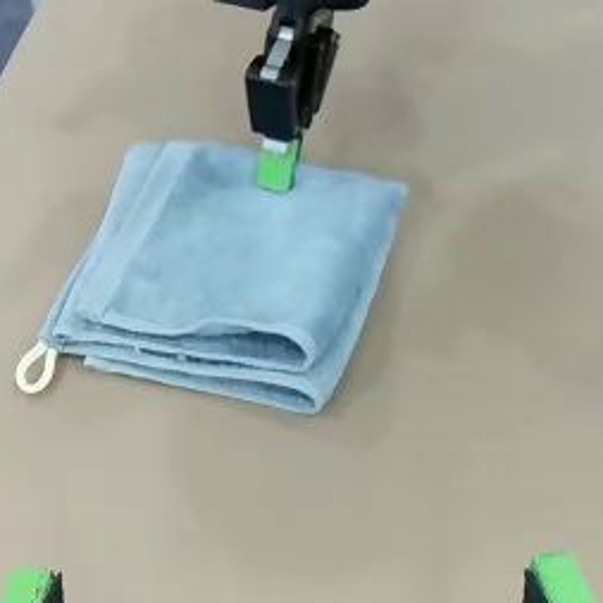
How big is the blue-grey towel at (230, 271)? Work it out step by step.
Actual span ≈ 18.2 cm
Endpoints: (94, 241), (371, 304)
Span in the image = sqrt((371 - 94)^2 + (304 - 241)^2) = 284 px
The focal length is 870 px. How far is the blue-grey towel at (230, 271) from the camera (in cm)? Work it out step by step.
Depth = focal length * actual span / span in the image = 870 * 18.2 / 284 = 55.8 cm
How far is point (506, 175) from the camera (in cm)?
57.9
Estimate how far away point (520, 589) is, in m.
0.418
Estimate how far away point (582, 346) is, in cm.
49.8
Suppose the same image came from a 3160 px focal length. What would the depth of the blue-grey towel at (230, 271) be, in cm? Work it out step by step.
Depth = focal length * actual span / span in the image = 3160 * 18.2 / 284 = 202.5 cm
